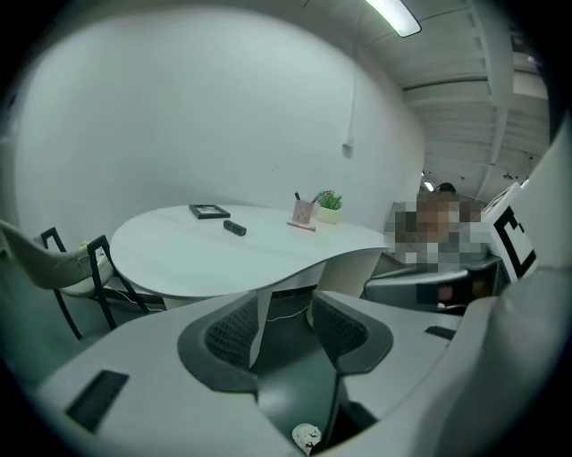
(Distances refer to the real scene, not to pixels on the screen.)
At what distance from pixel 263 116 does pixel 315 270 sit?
4.260 ft

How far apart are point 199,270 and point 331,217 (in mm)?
736

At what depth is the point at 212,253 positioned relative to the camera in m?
0.249

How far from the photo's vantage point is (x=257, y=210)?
0.738m

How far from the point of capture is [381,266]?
4.987ft

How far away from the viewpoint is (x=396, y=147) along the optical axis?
1.208 meters

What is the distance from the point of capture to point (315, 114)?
0.769m

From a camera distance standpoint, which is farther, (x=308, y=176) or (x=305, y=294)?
(x=305, y=294)

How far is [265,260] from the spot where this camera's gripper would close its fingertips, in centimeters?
17.0

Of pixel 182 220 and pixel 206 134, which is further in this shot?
pixel 206 134

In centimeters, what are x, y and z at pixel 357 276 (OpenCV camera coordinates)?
(41.7, 29.1, 69.5)

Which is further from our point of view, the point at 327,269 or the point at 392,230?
the point at 392,230

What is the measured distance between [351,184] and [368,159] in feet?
1.105

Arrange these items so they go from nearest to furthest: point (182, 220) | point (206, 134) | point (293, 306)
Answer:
point (182, 220) → point (206, 134) → point (293, 306)

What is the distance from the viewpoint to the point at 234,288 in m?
0.179

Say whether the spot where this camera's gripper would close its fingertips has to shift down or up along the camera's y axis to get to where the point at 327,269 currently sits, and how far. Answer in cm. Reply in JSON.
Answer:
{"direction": "down", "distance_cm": 22.4}

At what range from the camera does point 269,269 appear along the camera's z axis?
0.243 metres

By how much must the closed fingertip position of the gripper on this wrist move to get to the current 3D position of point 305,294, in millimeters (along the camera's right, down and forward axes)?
(190, 629, 1142)

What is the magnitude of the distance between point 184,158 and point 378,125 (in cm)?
167.1

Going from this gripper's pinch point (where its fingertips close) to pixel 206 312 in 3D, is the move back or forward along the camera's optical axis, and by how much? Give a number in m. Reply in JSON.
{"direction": "back", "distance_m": 0.051}

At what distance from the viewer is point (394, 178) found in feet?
4.365

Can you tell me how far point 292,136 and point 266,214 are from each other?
545mm

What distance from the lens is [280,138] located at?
2.449ft

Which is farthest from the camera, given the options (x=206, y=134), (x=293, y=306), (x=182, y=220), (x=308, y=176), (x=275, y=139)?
(x=293, y=306)

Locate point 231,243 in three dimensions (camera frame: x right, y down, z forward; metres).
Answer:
(-0.129, 0.042, 0.312)

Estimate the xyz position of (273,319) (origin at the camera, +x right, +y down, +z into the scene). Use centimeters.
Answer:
(-9.5, 72.3, 91.9)

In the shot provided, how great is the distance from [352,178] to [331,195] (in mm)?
456
